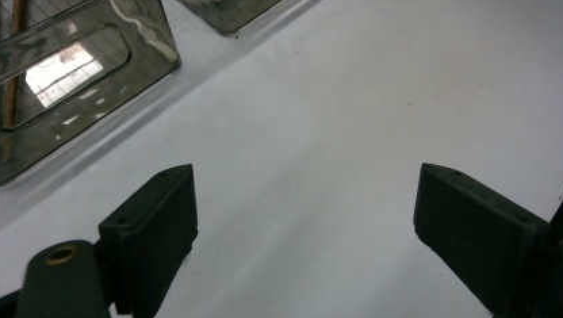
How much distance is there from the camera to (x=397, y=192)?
19.3 centimetres

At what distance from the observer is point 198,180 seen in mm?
191

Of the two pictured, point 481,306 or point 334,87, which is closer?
point 481,306

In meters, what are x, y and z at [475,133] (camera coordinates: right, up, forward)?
(0.143, 0.019, 0.215)

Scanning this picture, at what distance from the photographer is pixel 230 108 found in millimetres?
214

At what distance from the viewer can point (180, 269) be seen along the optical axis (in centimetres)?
16.8

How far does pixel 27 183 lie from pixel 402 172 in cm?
24.5

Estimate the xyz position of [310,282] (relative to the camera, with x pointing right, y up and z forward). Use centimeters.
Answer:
(1.7, -7.1, 16.8)

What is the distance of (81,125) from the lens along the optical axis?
0.19m

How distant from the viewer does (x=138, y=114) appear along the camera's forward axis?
20.9cm

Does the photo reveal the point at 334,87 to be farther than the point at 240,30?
No

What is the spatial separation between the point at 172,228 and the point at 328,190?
127 millimetres

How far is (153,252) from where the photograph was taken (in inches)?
2.77

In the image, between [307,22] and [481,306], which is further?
[307,22]

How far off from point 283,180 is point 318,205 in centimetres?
2.8

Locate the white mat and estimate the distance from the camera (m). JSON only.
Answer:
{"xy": [348, 119], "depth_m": 0.215}

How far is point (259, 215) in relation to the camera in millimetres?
183

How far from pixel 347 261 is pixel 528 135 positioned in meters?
0.17
